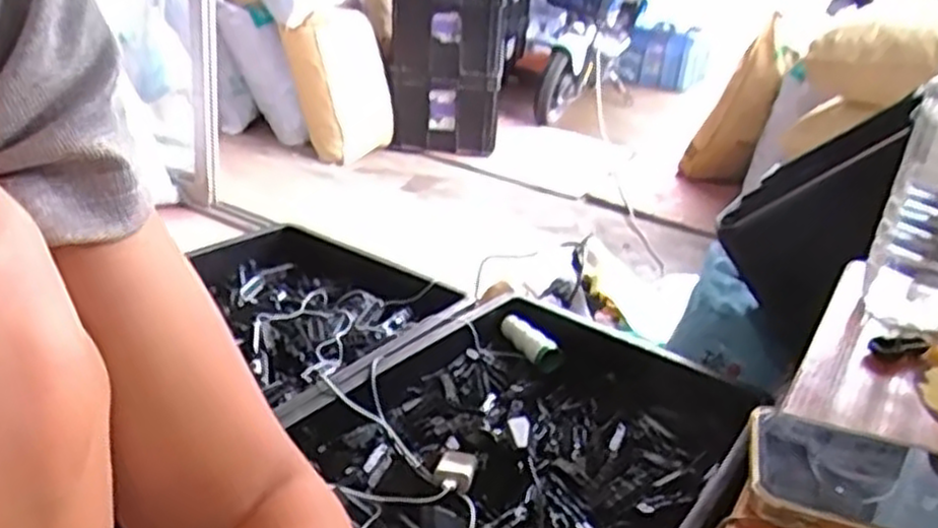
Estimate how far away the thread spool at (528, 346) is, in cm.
109.8
